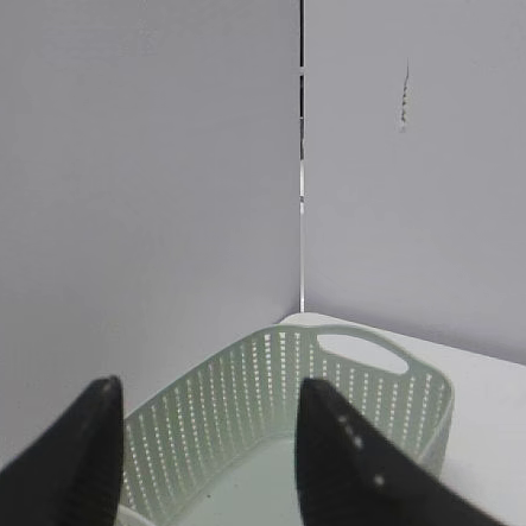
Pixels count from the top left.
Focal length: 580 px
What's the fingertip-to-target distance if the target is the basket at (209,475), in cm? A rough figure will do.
38 centimetres
